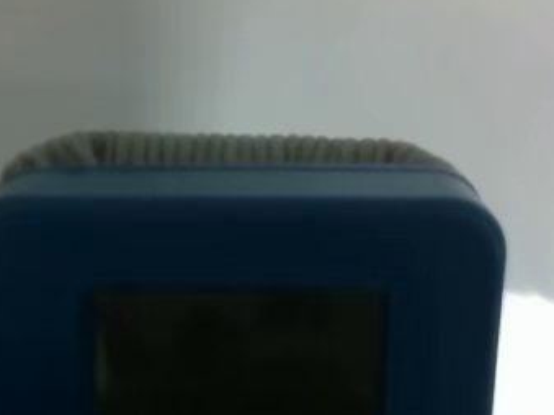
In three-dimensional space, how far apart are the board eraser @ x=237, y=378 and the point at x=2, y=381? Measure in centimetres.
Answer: 2.4 centimetres
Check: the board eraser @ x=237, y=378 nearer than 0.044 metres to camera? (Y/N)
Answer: N
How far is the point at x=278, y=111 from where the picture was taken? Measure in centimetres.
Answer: 18.9 centimetres
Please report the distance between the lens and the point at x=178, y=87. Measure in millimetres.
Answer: 186 millimetres
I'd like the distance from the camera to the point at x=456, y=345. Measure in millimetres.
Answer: 100 millimetres
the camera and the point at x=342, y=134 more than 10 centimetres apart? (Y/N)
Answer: Y
